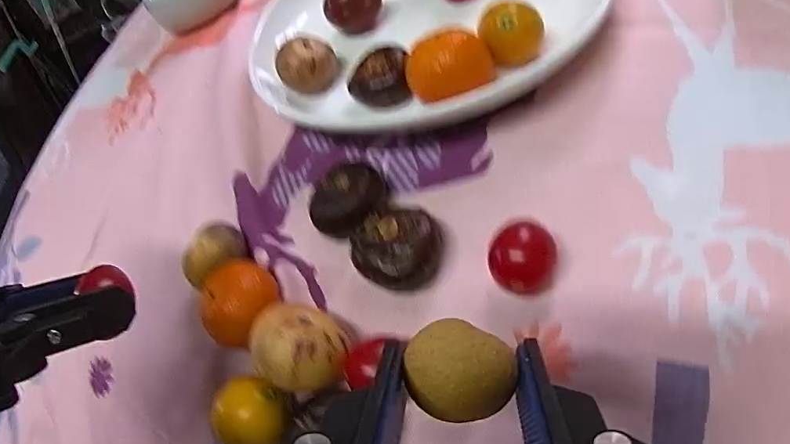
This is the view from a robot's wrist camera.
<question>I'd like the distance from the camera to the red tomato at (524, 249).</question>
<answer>19.9 centimeters</answer>
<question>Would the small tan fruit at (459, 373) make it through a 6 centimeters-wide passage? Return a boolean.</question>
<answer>true</answer>
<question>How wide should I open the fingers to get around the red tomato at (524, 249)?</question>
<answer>2.9 centimeters</answer>
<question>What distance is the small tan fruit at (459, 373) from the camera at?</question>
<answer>11.1 centimeters</answer>
